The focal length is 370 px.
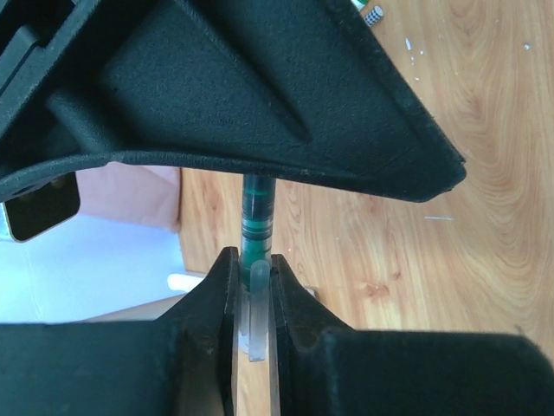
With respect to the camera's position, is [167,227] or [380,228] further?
[167,227]

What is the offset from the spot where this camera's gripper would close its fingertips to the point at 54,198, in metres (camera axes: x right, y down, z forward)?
(-0.089, -0.024, 0.010)

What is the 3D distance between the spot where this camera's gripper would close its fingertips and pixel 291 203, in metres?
0.272

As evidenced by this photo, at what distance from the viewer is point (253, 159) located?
9.1cm

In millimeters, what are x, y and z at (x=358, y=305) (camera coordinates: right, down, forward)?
(80, 96, 371)

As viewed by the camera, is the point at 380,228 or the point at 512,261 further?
the point at 380,228

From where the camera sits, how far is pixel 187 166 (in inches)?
3.51

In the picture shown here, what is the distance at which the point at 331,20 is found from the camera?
77 millimetres

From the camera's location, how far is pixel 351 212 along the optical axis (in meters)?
0.357

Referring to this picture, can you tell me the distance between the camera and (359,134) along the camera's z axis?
0.085 metres

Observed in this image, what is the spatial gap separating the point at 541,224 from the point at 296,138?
0.223 m

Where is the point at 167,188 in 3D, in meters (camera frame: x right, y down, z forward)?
(-0.181, -0.032, 0.606)

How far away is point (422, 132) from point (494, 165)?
0.206 meters

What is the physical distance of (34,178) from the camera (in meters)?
0.092

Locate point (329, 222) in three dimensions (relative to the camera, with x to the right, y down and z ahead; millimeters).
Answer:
(52, 14, 380)

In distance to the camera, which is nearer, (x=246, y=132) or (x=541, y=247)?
(x=246, y=132)

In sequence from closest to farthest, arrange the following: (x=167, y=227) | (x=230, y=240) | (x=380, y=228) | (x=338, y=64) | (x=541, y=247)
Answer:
1. (x=338, y=64)
2. (x=541, y=247)
3. (x=380, y=228)
4. (x=230, y=240)
5. (x=167, y=227)

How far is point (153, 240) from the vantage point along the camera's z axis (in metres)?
0.672

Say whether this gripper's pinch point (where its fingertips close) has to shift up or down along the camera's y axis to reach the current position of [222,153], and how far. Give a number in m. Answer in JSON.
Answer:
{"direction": "up", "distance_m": 0.033}

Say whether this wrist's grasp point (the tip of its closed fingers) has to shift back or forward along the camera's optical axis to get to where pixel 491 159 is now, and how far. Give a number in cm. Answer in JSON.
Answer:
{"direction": "forward", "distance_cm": 10.7}

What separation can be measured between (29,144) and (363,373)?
0.335 feet

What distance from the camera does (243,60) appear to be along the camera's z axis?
3.26 inches

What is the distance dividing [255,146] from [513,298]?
0.820 feet

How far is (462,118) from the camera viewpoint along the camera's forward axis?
0.869 feet

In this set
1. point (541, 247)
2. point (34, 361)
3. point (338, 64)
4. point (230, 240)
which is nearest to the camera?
point (34, 361)

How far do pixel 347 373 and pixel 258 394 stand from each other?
58.9 centimetres

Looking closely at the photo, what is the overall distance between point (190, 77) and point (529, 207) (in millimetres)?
241
